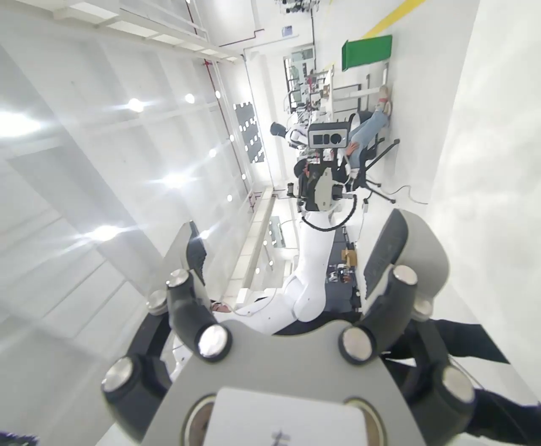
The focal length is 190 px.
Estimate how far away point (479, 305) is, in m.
0.307
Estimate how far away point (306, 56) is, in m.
5.338
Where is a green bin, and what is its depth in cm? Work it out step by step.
Position in the image: (363, 51)
Edge pixels: (342, 56), (391, 49)
Apparent size = √((391 - 342)² + (56 - 49)²) = 49 px
Real size ≈ 50.1 cm
Distance = focal length · real size / apparent size = 190 · 50.1 / 49 = 194.3 cm
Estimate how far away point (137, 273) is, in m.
3.728
